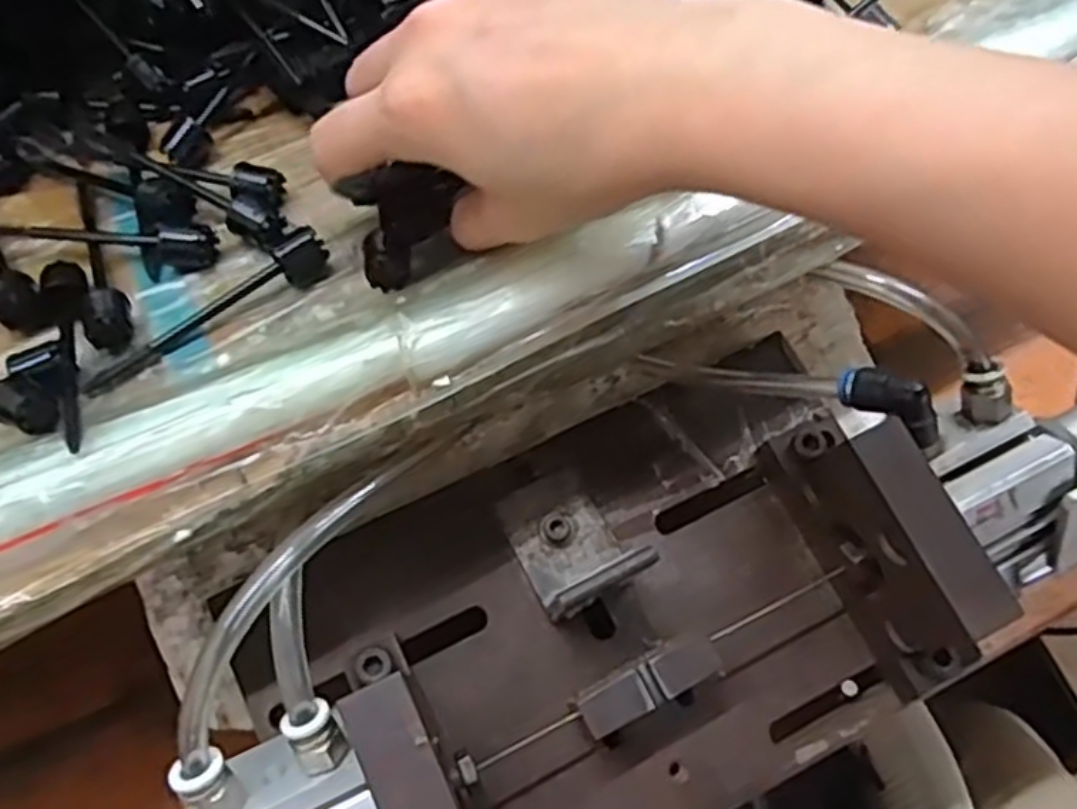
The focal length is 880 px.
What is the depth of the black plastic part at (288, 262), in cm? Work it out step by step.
Endpoints: (91, 395), (322, 240)
Physical span ≈ 9.0 cm
Apparent span = √((322 − 91)² + (395 − 240)²) = 278 px
Distance = focal length × physical span ÷ apparent span = 880 × 9.0 ÷ 278 = 28.5 cm
